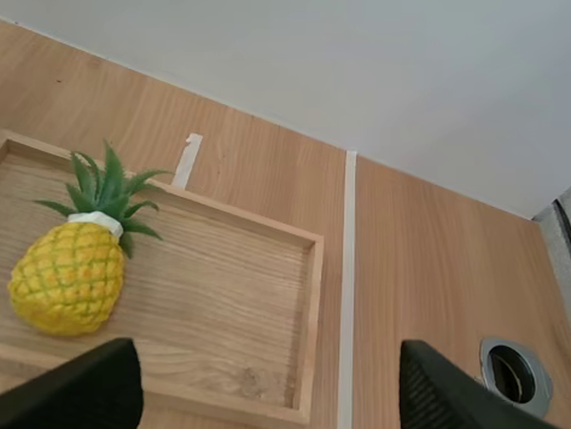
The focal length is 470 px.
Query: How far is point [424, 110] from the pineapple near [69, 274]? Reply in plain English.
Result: Going straight from point [424, 110] to the pineapple near [69, 274] covers 365 mm.
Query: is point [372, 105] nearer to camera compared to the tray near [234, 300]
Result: no
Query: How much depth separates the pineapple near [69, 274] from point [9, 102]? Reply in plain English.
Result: Taking the pineapple near [69, 274] as the reference, point [9, 102] is farther away by 140 mm.
